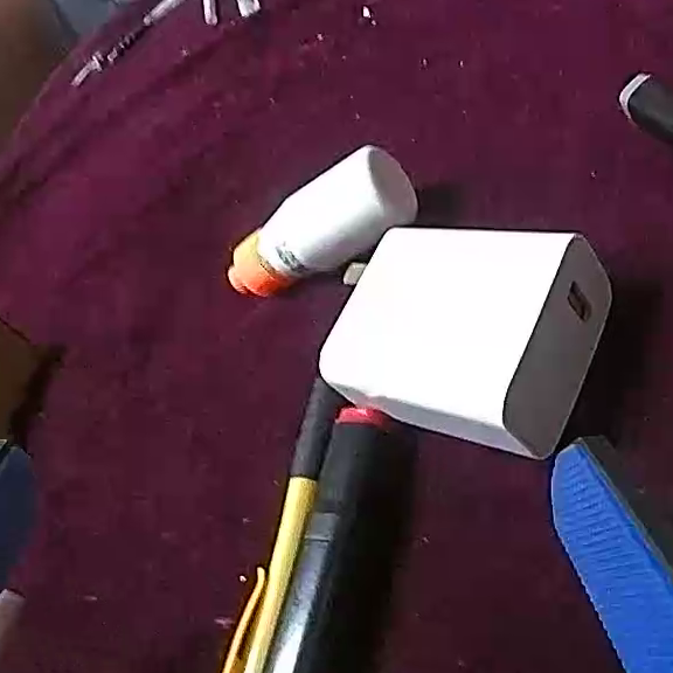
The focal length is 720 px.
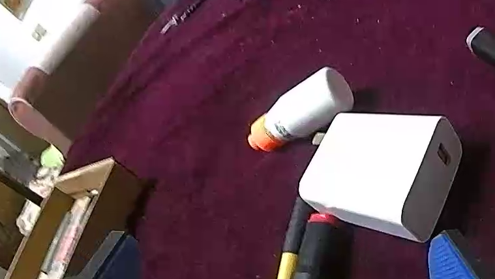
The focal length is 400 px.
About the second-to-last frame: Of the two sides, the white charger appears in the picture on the right.
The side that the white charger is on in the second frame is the right.
